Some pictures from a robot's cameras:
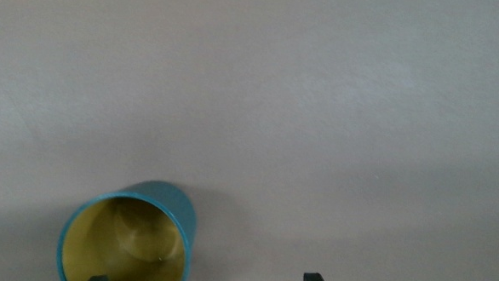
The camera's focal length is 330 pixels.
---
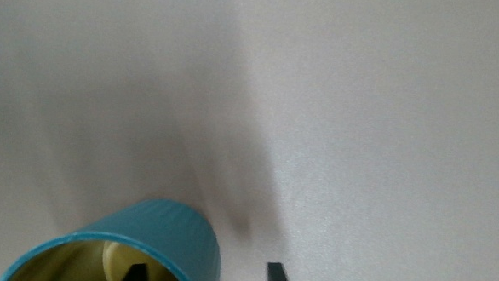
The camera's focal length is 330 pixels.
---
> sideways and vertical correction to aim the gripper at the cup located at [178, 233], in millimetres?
left: 12mm, up: 28mm
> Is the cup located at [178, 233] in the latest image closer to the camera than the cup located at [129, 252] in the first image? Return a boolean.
true
